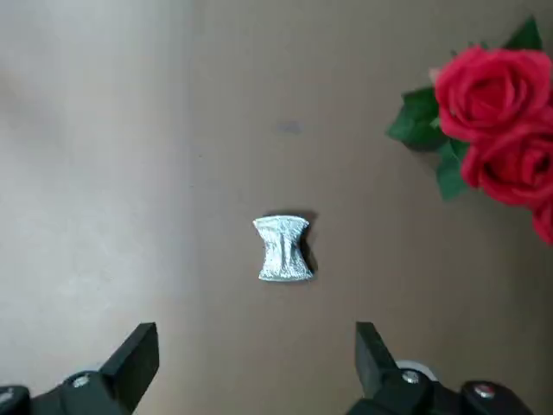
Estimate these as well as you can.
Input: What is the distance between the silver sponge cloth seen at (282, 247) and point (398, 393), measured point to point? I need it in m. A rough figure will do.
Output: roughly 0.49 m
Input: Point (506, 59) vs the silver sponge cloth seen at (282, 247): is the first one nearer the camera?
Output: yes
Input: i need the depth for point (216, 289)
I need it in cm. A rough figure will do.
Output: Approximately 61 cm.
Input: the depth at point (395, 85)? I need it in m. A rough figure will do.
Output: That's 0.55 m.
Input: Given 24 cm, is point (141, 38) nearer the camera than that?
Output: no
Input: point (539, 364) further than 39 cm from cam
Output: yes
